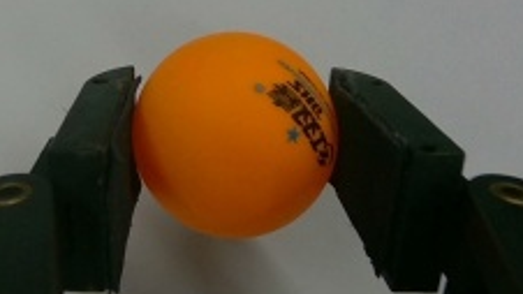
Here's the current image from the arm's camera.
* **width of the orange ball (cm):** 3.5
